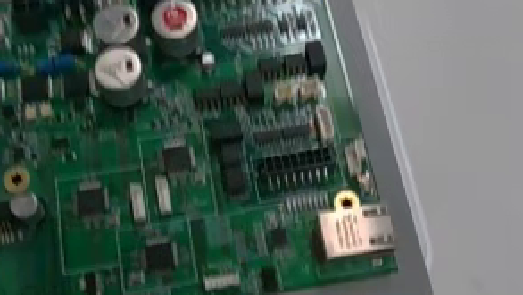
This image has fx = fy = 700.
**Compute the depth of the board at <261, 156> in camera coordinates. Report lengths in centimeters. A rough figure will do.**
26 cm

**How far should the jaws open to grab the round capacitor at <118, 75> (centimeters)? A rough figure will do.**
2 cm

